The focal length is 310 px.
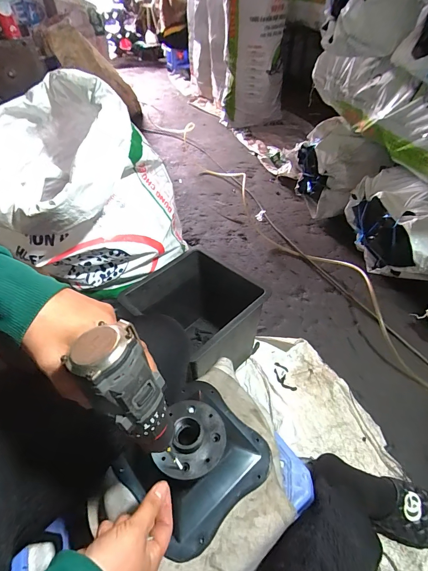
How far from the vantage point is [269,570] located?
354 mm

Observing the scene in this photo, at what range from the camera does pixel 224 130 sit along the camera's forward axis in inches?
87.06

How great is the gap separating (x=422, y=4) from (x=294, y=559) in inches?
37.08

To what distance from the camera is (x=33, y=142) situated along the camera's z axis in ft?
2.55

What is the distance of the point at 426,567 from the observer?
0.56 meters

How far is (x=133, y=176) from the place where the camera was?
0.71 m

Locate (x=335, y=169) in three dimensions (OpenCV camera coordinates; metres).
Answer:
(0.465, -0.445, 1.195)

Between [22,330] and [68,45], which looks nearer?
[22,330]

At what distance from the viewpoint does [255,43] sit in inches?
77.19

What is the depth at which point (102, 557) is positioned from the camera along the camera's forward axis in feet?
0.93

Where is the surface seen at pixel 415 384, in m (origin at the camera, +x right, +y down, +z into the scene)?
(0.507, 0.247, 0.792)

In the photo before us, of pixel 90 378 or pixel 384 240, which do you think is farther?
pixel 384 240

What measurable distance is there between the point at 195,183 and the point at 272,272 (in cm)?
76.4

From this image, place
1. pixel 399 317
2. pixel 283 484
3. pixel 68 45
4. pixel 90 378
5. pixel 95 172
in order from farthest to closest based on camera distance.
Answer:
pixel 68 45, pixel 399 317, pixel 95 172, pixel 283 484, pixel 90 378

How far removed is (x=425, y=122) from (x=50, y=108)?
933 millimetres

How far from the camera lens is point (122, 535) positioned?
0.30 metres

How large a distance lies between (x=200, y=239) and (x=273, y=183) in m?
0.60

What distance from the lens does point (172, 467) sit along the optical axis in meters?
0.39

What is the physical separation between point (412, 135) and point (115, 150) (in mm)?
787

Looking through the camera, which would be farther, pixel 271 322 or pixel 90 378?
pixel 271 322

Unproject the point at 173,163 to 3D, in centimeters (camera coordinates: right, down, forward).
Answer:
(-23.6, -71.6, 184.1)

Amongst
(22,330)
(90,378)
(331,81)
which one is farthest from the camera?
(331,81)

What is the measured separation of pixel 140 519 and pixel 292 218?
4.161 ft
